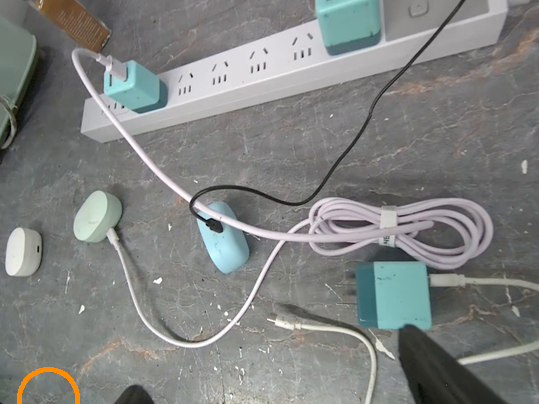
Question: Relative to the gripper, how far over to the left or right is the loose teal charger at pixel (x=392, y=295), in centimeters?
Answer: Probably 8.3cm right.

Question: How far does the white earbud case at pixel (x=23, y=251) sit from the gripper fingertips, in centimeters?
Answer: Something like 43.8cm.

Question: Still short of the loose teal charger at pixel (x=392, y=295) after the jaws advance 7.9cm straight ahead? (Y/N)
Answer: Y

